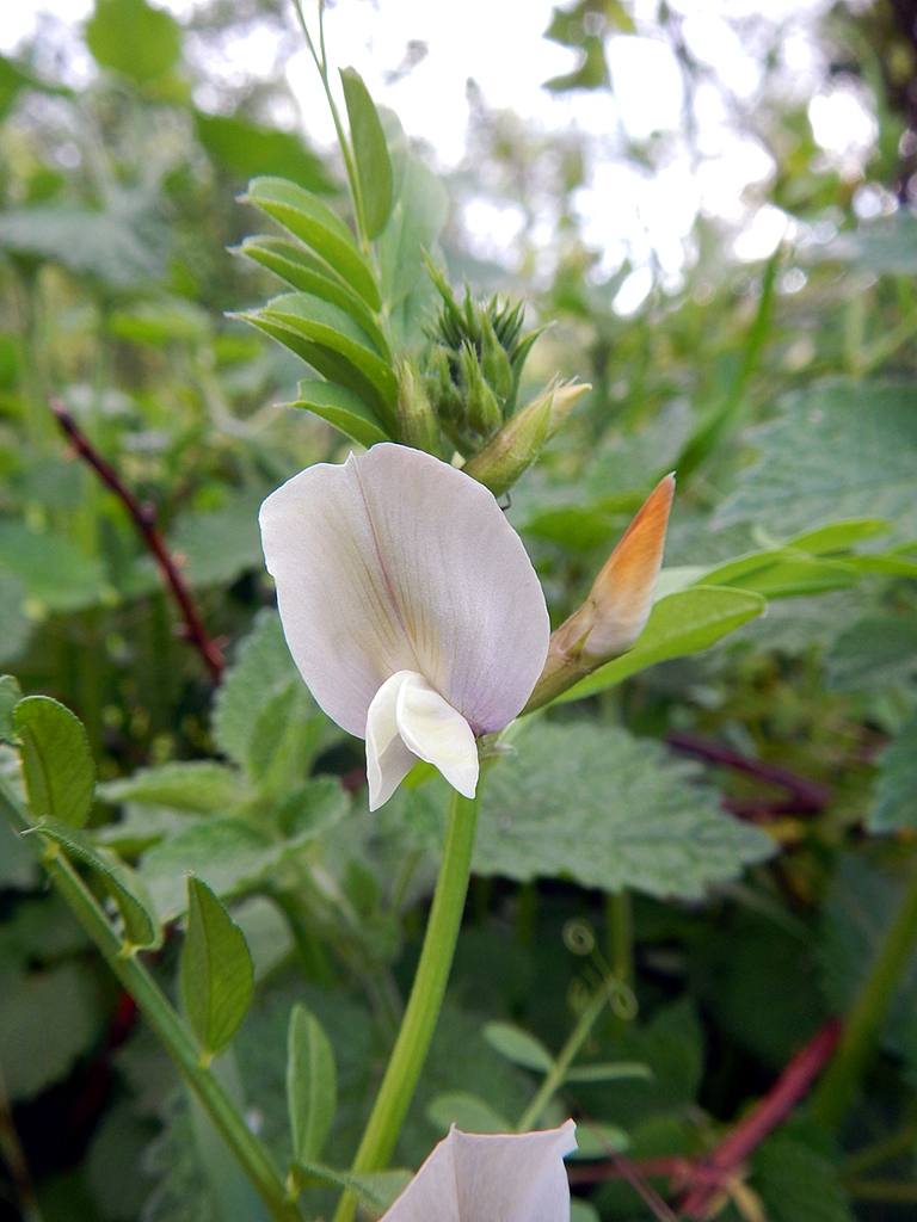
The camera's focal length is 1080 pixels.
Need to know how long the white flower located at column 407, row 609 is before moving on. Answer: 0.9 in
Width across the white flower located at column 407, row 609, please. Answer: 0.7 in
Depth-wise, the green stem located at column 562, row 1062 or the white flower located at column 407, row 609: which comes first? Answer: The white flower
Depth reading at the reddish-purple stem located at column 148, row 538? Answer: 5.6 in
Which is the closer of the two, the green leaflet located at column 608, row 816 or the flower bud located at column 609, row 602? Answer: The flower bud
